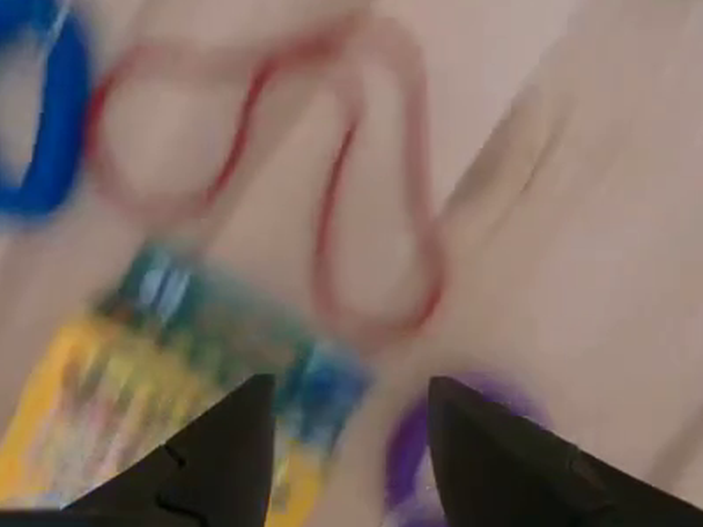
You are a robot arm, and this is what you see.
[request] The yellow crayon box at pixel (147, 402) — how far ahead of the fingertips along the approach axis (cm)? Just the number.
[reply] 1.7
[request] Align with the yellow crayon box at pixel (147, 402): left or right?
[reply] left
